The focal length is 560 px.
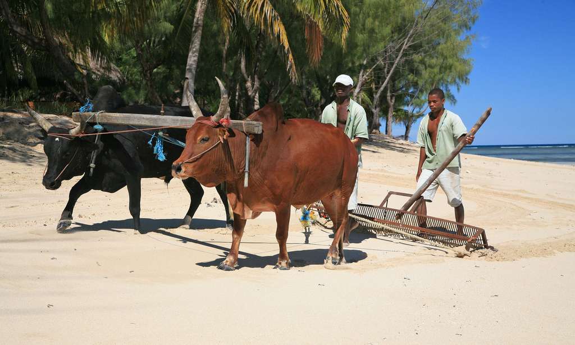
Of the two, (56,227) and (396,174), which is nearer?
(56,227)

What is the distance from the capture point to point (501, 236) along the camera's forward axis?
8.30 meters

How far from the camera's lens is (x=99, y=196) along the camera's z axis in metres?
10.6

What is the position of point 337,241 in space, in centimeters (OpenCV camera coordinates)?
(56, 76, 618)

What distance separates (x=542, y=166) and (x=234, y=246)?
2200 centimetres

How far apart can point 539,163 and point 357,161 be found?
23.5 meters

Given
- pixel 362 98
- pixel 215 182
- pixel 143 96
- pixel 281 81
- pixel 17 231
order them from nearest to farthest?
1. pixel 215 182
2. pixel 17 231
3. pixel 143 96
4. pixel 281 81
5. pixel 362 98

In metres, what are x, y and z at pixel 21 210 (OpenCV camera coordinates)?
(-4.14, 0.59, 8.67)

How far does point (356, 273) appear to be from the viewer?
5.80 metres

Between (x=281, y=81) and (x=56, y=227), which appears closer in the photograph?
(x=56, y=227)

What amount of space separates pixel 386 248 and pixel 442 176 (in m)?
1.22

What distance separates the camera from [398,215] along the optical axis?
792cm

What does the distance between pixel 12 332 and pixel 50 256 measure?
2.33 metres

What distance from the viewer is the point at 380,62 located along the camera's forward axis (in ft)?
106

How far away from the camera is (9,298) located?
14.1ft

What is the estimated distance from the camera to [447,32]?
3575 centimetres

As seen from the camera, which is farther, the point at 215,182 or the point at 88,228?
the point at 88,228

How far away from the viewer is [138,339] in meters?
3.62

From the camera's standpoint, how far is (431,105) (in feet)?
24.4

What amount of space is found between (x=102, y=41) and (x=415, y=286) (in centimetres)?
1433

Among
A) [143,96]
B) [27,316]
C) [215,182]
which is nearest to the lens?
[27,316]

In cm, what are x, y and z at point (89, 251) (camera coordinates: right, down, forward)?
(-221, 88, 621)

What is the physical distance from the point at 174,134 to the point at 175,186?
15.1 ft
